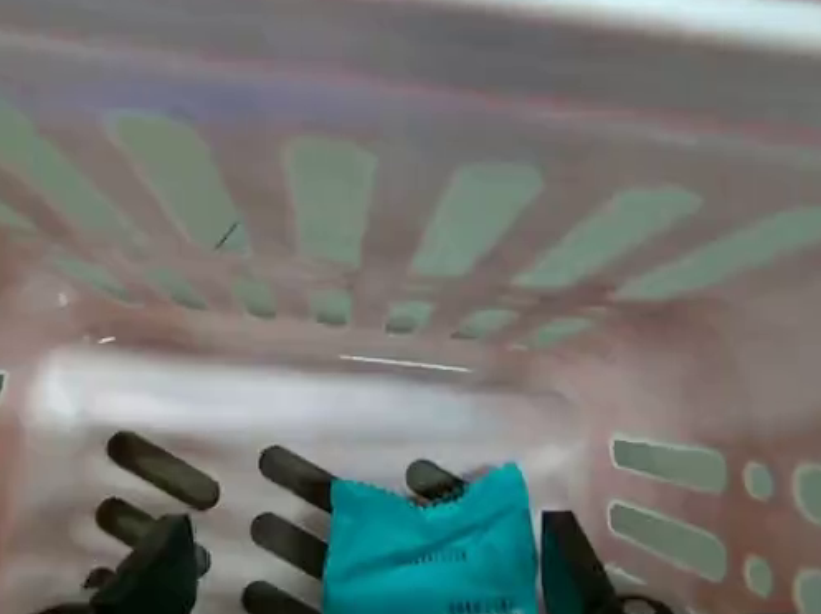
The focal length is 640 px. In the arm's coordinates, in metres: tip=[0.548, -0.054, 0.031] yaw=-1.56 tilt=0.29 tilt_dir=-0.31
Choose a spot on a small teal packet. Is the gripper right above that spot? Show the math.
Small teal packet: at (430, 609)
Spot straight below the gripper: (373, 520)
Offset right in the picture ≈ 0.013 m
Offset up in the picture ≈ -0.019 m
Picture right, in the arm's axes = (cos(yaw), sin(yaw)) = (cos(-1.56), sin(-1.56)) = (0.011, -1.000)
Picture up, in the arm's axes = (-sin(yaw), cos(yaw)) = (1.000, 0.011)
Move = offset right × picture right + offset up × picture up = 0.013 × (0.011, -1.000) + (-0.019) × (1.000, 0.011) = (-0.019, -0.013) m
Target = tip + move = (0.548, -0.054) + (-0.019, -0.013) = (0.529, -0.067) m
Distance to move = √((-0.019)² + (-0.013)²) = 0.023 m
Lined up (within 0.02 m)? 0.023 ≥ 0.02, so no
